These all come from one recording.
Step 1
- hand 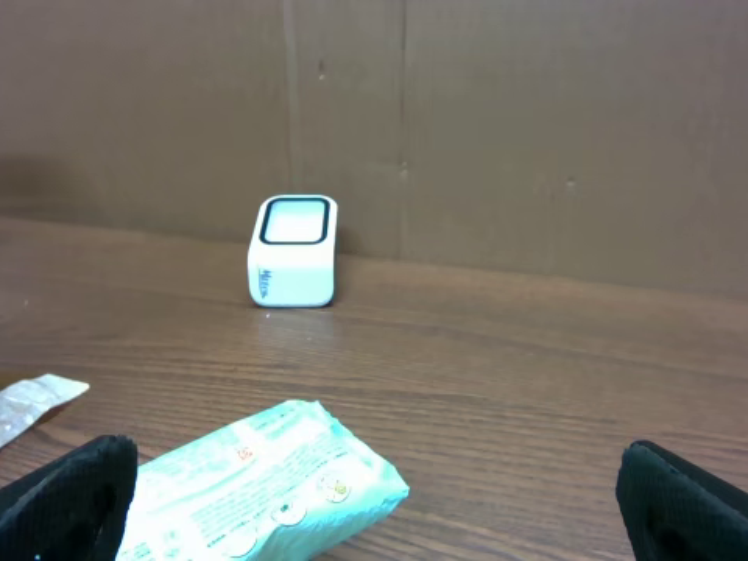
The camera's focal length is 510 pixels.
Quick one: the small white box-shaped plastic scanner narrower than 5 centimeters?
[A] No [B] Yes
[A] No
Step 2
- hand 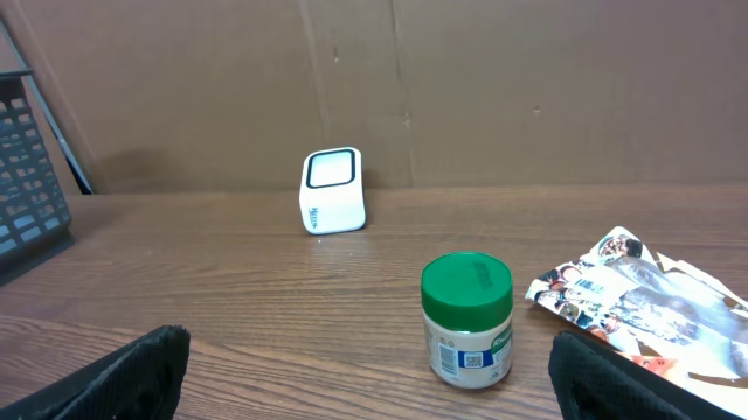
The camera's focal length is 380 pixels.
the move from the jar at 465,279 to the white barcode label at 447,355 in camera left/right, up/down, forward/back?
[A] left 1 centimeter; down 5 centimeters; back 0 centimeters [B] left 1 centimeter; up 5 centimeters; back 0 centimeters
[A] left 1 centimeter; down 5 centimeters; back 0 centimeters
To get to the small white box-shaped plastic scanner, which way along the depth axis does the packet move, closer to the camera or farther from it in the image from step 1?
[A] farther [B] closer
[A] farther
